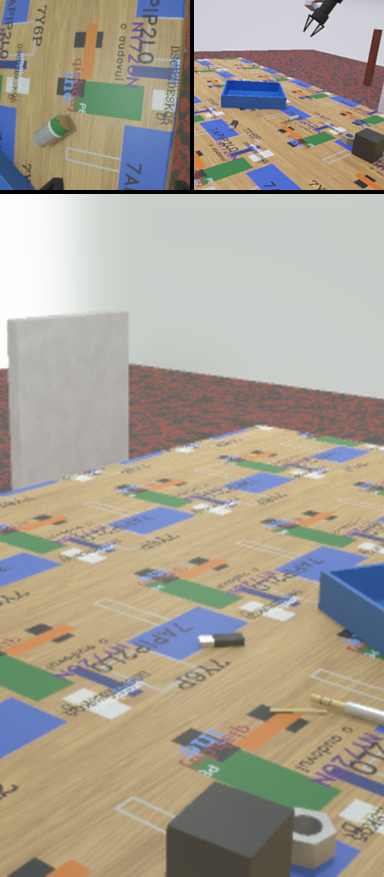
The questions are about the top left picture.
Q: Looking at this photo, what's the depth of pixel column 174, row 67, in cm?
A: 30.6 centimetres
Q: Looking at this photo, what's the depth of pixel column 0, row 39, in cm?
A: 44.3 centimetres
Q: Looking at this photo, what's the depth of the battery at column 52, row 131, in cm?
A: 35.2 centimetres
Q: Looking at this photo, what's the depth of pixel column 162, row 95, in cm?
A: 31.1 centimetres
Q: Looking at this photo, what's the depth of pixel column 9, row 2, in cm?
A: 43.9 centimetres
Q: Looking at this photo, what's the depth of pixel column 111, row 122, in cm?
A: 34.1 centimetres
